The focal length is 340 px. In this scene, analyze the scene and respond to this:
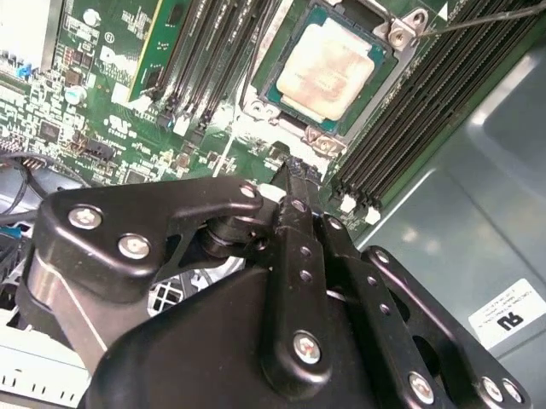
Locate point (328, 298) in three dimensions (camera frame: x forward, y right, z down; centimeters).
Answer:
(9.1, 1.6, 2.6)

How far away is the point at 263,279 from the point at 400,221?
0.17m

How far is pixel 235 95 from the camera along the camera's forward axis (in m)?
0.20

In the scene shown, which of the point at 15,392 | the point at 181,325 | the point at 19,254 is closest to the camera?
the point at 181,325

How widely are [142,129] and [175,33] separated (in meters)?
0.07

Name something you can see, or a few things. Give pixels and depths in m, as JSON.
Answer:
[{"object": "cpu", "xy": [328, 72], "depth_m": 0.182}]

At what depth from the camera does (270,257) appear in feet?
0.31

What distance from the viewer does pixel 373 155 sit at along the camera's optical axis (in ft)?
0.70

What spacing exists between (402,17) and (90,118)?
18.7cm

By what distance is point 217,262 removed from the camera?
0.356 feet

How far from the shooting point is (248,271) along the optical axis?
0.09 meters

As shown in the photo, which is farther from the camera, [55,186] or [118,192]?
[55,186]

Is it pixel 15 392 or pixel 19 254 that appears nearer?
pixel 19 254

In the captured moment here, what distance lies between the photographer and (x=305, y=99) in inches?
7.48

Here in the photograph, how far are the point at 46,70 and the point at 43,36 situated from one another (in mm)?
22

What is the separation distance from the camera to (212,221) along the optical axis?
0.350ft

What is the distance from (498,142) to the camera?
0.590 ft

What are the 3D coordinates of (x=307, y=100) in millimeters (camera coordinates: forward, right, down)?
(190, 20, -57)
